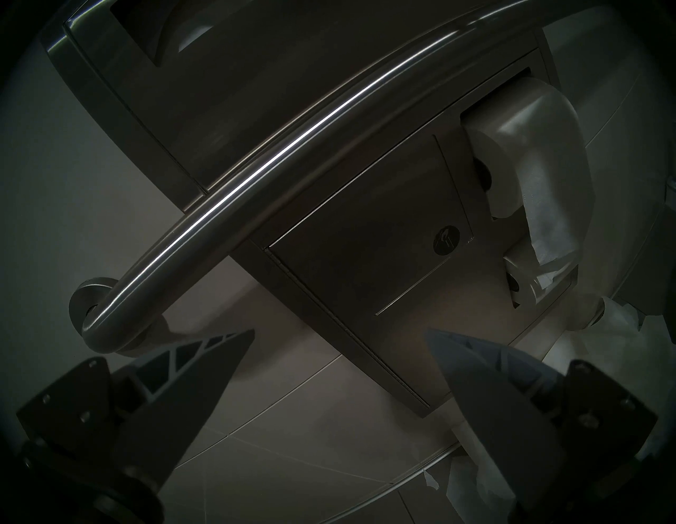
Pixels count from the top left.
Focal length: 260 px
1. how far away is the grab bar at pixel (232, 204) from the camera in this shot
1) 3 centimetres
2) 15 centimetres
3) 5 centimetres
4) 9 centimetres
2
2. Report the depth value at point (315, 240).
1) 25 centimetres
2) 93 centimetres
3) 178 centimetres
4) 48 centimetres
1
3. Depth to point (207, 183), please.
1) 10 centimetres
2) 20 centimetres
2
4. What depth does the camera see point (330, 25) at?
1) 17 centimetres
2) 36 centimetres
1
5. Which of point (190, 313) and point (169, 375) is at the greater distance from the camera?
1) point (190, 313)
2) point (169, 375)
1
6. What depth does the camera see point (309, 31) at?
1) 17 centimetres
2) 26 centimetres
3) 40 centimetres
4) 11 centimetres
1
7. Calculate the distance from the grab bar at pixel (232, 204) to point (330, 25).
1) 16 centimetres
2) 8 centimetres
1
